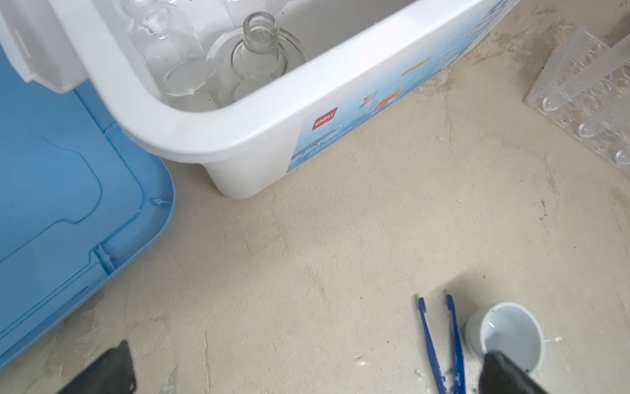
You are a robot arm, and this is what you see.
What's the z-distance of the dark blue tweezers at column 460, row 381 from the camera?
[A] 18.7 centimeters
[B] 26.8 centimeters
[B]
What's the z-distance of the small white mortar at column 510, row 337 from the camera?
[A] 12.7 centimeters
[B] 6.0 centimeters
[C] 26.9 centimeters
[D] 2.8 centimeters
[C]
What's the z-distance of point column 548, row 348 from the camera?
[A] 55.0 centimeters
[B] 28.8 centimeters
[B]
